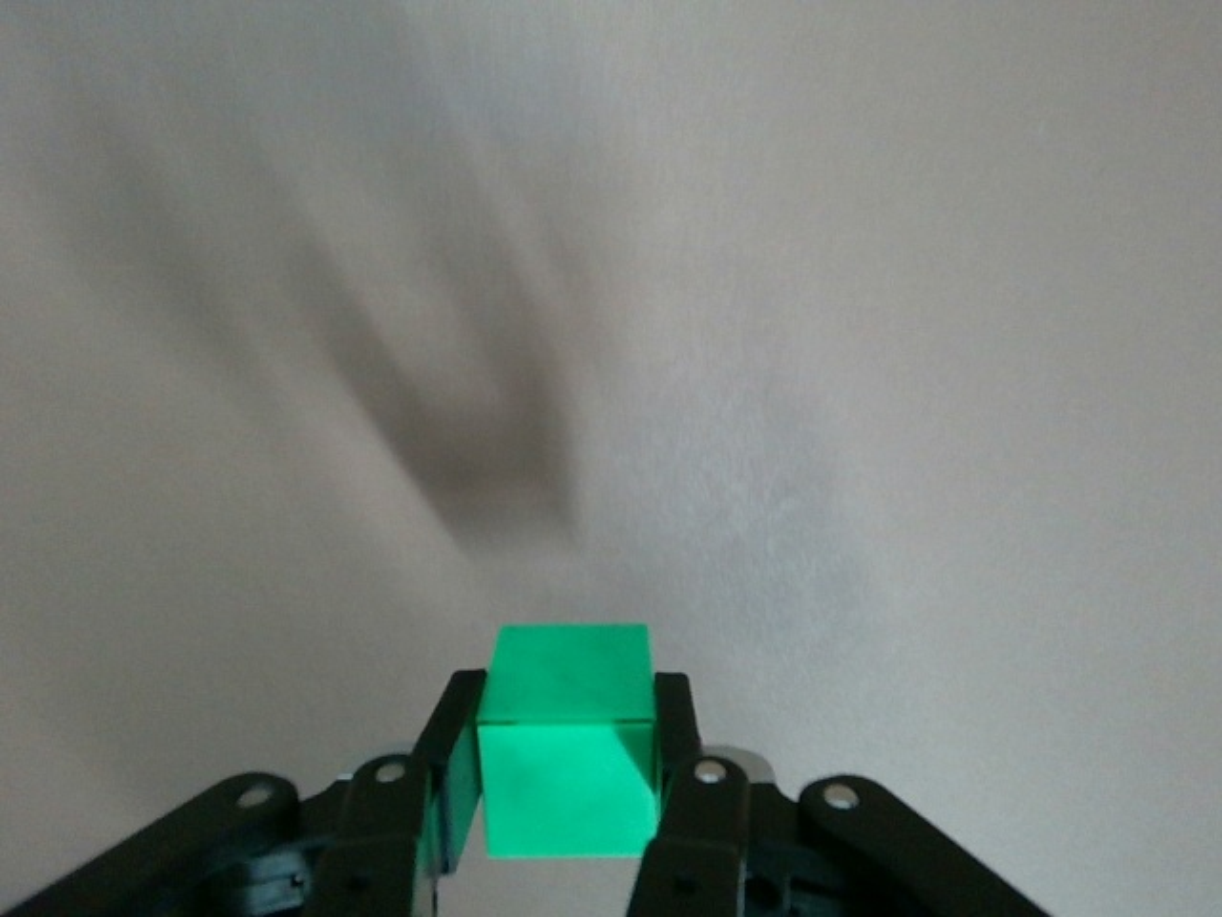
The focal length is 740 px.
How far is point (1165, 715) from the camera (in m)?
0.260
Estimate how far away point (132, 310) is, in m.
0.186
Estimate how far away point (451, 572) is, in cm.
22.2
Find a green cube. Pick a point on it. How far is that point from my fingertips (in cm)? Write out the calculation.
Where the fingertips would meet: pixel (569, 746), depth ≈ 16.4 cm
Green cube: pixel (566, 711), depth ≈ 14.0 cm
Forward = object depth - fingertip depth = 14.0 - 16.4 = -2.4 cm
Right of the fingertips ≈ 0.1 cm
Down from the fingertips ≈ -1.6 cm
Distance = √(forward² + right² + down²) = √((-2.4)² + 0.1² + (-1.6)²) = 2.9 cm
